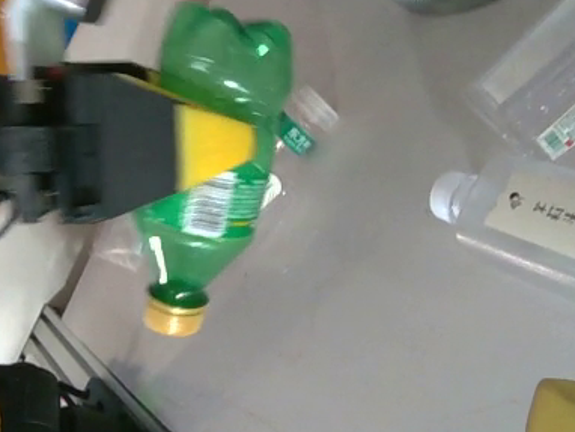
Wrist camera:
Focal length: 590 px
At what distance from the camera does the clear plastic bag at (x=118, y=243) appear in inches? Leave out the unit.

27.9

